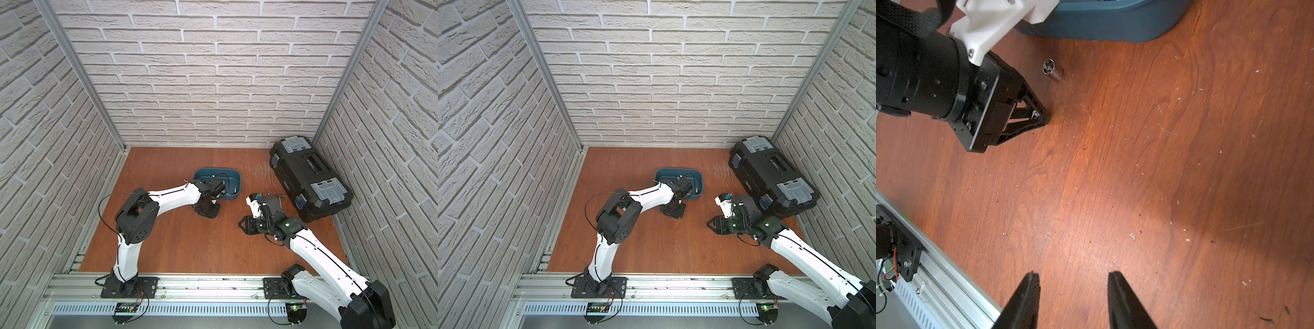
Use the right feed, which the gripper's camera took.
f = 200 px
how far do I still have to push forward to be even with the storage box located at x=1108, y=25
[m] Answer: Approximately 0.147m
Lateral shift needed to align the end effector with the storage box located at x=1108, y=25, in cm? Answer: 2.6cm right
